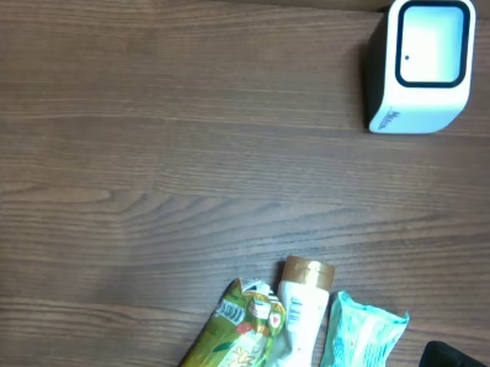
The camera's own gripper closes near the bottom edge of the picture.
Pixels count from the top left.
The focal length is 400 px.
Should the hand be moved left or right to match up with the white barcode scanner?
right

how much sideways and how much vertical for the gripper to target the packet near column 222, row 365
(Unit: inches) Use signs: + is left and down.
-0.8, 8.0

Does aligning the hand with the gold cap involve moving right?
Yes

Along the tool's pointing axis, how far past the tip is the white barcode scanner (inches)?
14.4

